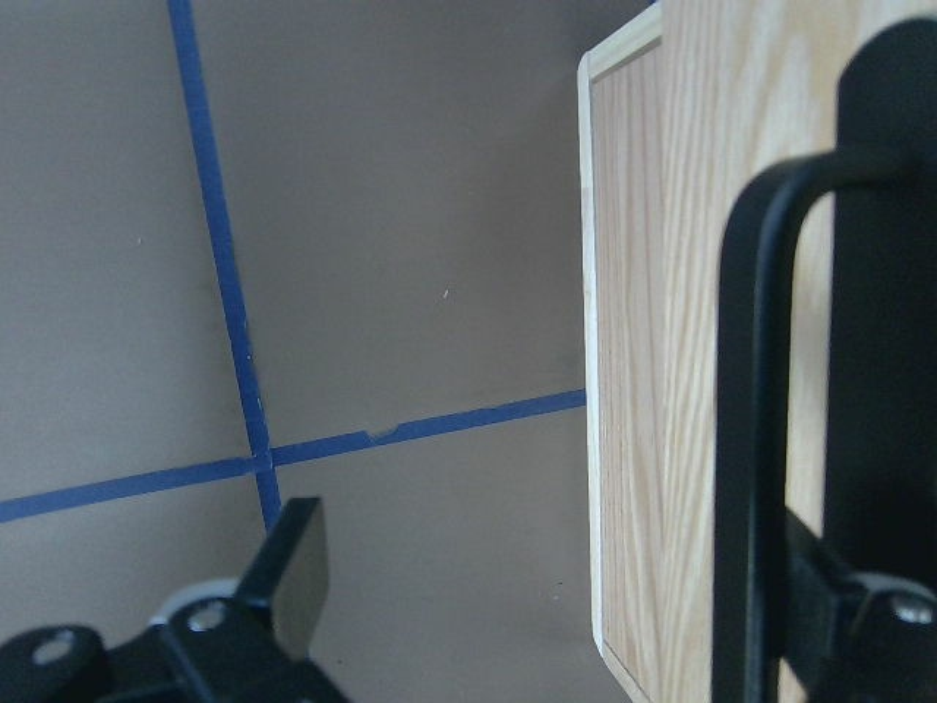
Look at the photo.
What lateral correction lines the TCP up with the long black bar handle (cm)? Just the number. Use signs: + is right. 3.5
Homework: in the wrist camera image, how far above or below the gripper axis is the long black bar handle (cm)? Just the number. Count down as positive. -6.6
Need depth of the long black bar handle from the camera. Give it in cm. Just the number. 11.2
